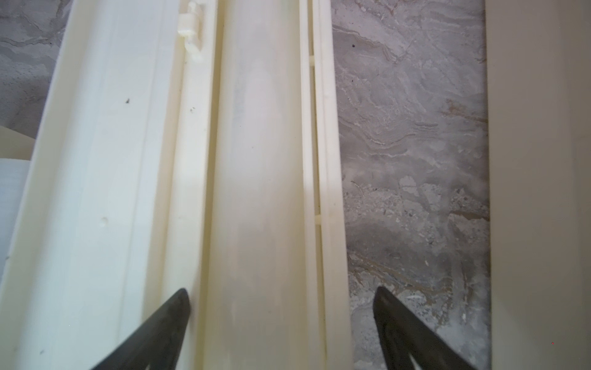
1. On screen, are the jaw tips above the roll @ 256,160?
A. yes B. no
B
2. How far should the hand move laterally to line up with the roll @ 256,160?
1.6 centimetres to the left
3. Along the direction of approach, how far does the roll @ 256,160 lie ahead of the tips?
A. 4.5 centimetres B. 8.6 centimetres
A
